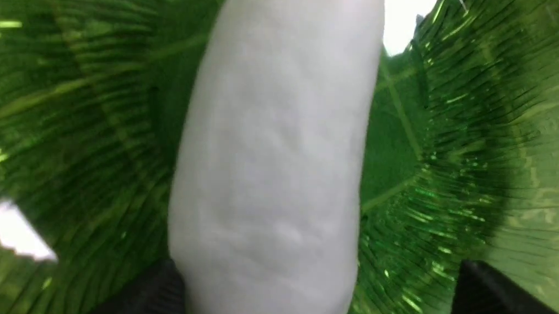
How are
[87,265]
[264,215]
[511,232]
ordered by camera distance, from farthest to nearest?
1. [511,232]
2. [87,265]
3. [264,215]

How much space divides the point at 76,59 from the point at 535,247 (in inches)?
6.85

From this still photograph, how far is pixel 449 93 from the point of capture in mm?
200

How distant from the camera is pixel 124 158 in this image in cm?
15.4

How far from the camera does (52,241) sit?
0.459 feet

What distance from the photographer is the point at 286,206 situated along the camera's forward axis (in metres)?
0.120

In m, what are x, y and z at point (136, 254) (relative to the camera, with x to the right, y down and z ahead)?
(-0.043, 0.030, 0.152)

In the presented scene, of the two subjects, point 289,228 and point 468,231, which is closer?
point 289,228

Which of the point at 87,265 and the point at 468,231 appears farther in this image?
the point at 468,231

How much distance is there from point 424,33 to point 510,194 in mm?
74

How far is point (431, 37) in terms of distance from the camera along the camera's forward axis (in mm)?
198

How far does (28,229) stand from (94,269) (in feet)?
0.068

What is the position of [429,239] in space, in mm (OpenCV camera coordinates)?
(59, 33, 193)

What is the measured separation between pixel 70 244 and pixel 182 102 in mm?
54

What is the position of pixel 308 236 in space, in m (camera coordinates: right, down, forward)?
(0.007, 0.020, 0.122)

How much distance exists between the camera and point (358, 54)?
4.77 inches

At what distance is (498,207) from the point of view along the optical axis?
0.198m

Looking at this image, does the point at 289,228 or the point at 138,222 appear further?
the point at 138,222

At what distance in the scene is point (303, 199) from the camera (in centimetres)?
12.0

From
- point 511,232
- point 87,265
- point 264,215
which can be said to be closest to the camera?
point 264,215

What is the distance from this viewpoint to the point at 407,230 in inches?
7.54
